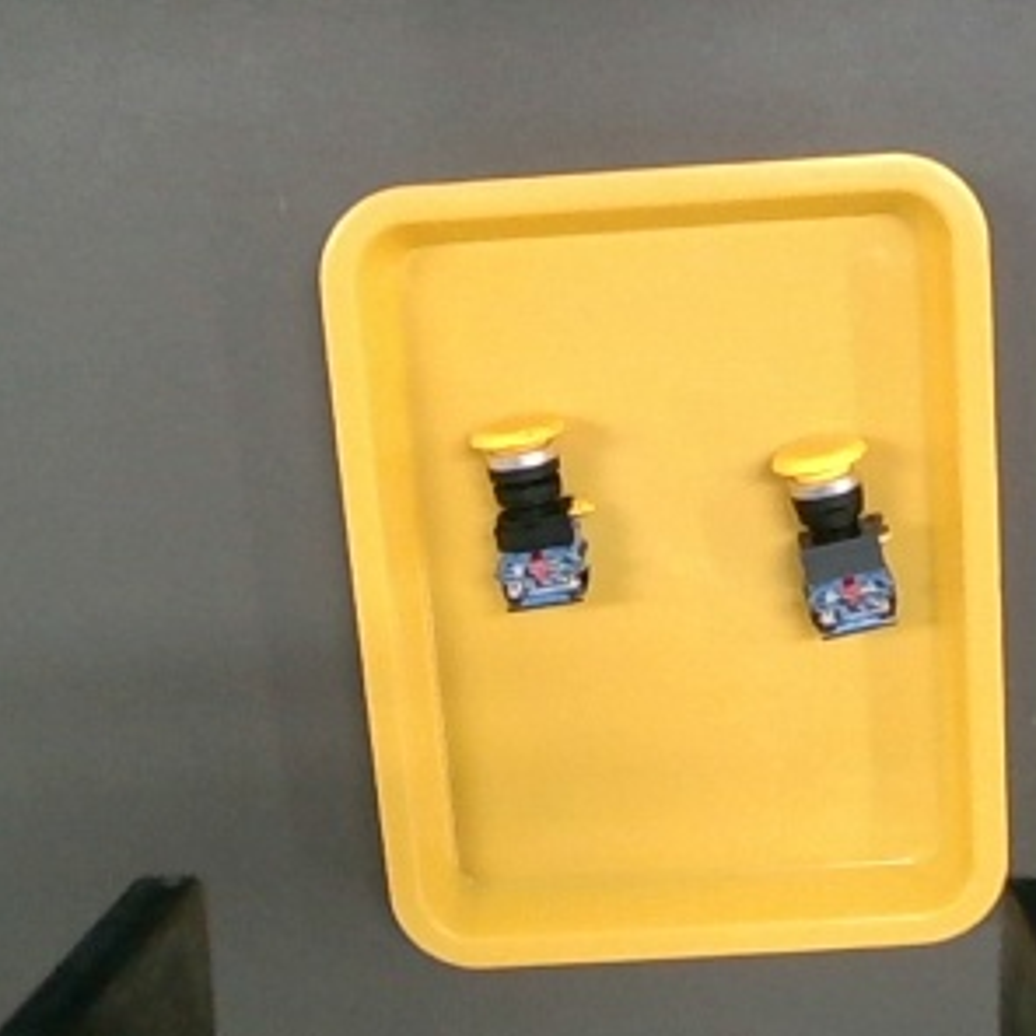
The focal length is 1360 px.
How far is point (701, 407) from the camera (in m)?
0.572
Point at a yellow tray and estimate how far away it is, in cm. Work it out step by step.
Position in the image: (645, 768)
Edge pixels: (649, 173), (696, 952)
Size in the image = sqrt((696 - 649)**2 + (952 - 173)**2) = 780 px
Actual size ~ 33.1 cm
Depth = focal length * actual size / size in the image = 1360 * 33.1 / 780 = 57.7 cm
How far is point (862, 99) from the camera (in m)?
0.552
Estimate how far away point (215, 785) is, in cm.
60.9
